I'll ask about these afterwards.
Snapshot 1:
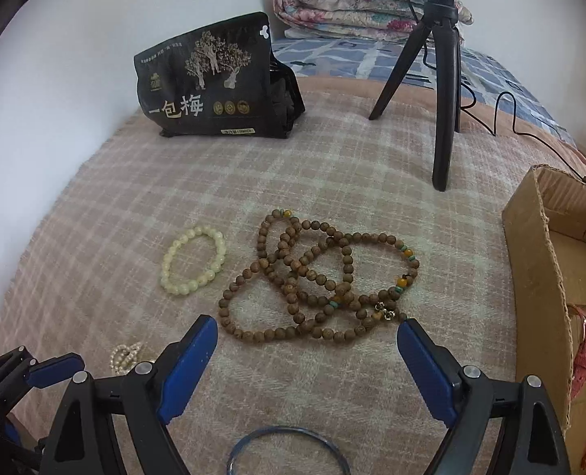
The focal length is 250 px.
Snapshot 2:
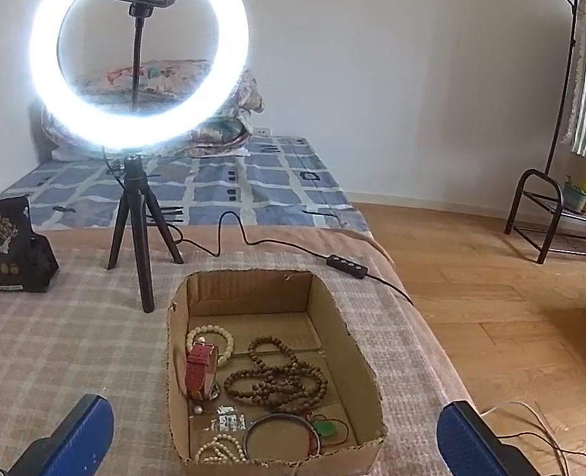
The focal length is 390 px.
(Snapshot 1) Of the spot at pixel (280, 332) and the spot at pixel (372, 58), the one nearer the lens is the spot at pixel (280, 332).
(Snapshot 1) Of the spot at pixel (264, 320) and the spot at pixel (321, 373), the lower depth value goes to the spot at pixel (321, 373).
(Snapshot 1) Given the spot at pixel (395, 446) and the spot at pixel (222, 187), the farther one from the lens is the spot at pixel (222, 187).
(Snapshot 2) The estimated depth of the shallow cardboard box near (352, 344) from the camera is 14.8in.
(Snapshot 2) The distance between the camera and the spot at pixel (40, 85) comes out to 14.5in.
